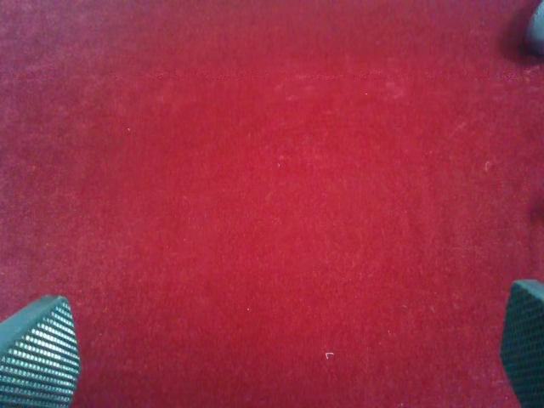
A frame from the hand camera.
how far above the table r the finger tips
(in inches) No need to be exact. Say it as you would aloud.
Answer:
ten inches
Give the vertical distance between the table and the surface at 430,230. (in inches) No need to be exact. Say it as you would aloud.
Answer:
zero inches
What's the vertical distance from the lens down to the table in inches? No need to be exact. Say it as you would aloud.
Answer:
fourteen inches
